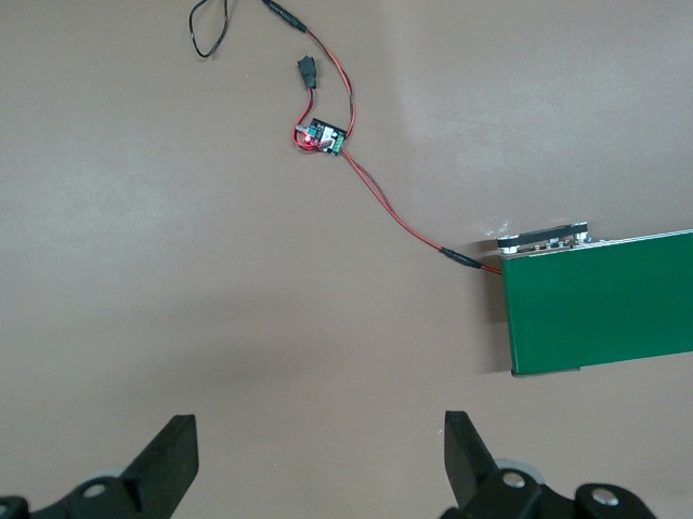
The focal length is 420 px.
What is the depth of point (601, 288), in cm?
50.2
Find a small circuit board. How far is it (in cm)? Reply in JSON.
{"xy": [328, 137], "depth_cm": 54.6}
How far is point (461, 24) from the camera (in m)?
0.53
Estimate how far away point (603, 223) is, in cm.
55.9
